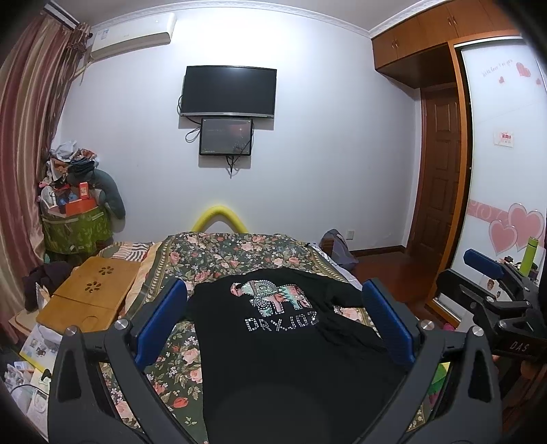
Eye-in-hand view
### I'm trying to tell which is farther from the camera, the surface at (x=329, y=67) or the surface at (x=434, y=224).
The surface at (x=434, y=224)

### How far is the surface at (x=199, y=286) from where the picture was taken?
Roughly 0.62 m

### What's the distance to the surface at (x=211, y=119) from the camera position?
Roughly 1.40 m

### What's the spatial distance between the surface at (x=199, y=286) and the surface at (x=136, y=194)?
Roughly 1.32 m

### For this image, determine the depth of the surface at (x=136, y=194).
Roughly 1.48 m

